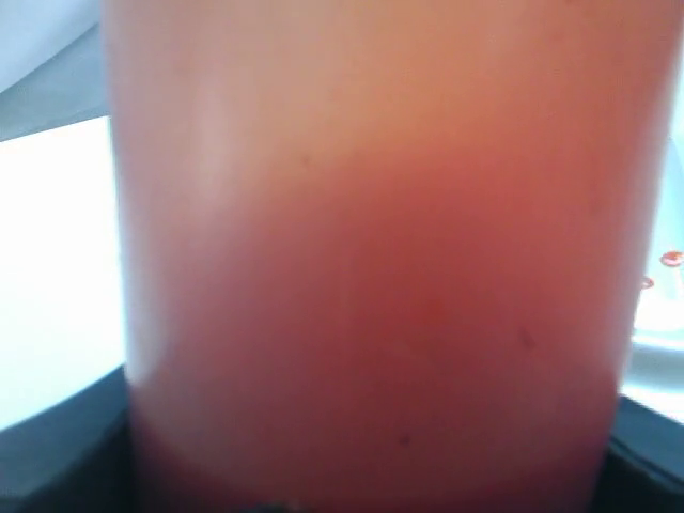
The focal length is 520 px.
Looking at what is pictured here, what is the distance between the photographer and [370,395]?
0.200ft

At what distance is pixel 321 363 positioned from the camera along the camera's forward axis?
0.061 metres

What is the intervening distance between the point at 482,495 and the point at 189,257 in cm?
4.7

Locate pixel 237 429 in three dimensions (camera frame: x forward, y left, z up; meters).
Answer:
(0.065, 0.013, -0.024)

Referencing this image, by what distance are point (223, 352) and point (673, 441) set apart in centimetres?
5.9

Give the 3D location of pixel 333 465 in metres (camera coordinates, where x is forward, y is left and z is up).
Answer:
(0.064, 0.001, -0.028)

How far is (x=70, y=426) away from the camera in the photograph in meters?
0.071

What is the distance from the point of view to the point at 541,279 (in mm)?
61

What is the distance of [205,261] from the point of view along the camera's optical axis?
2.41 inches

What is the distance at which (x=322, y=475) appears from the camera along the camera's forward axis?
0.064 meters

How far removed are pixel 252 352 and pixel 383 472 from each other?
0.021m

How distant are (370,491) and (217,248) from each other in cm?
3.5

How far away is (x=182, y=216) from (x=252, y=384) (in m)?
0.022

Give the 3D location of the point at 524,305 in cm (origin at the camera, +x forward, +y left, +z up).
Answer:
(6.1, -2.1, -0.8)

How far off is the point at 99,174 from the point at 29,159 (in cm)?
8.1

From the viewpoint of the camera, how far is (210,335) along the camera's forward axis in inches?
2.50

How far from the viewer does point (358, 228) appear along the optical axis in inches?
2.23

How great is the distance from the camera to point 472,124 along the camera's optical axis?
0.180 feet
